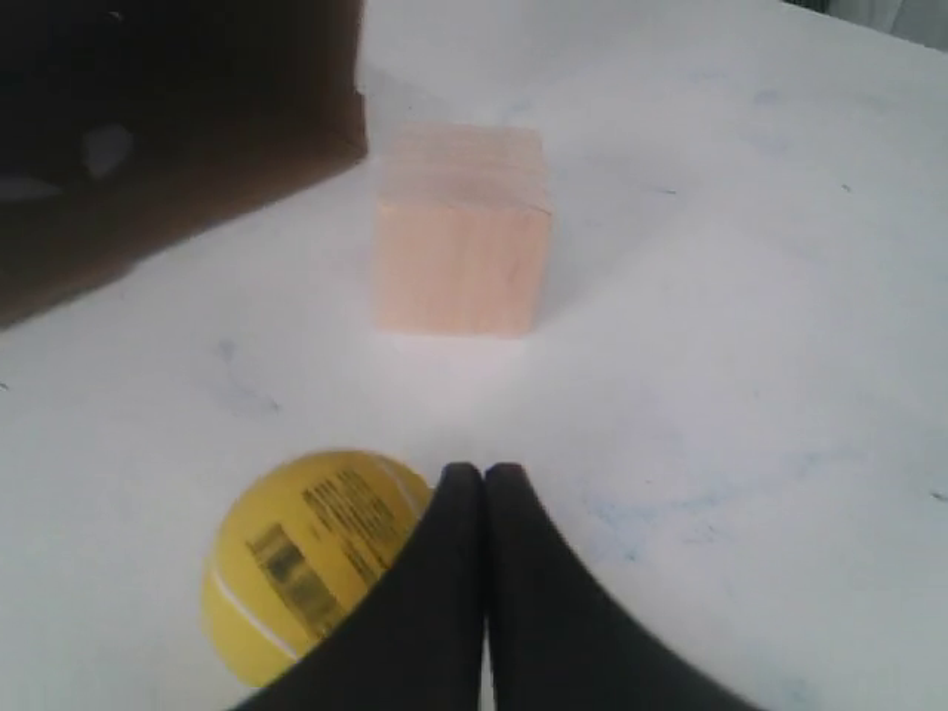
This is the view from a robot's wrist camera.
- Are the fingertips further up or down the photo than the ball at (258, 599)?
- Up.
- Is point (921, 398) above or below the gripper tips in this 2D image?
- Above.
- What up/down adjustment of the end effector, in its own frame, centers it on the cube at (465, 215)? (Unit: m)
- Up 0.022 m.
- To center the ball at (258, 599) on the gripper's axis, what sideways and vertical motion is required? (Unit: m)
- Left 0.042 m, down 0.026 m.
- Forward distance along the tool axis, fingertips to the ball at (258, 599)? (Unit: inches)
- Roughly 0.4 in.
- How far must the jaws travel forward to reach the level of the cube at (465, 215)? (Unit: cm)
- Roughly 13.1 cm.
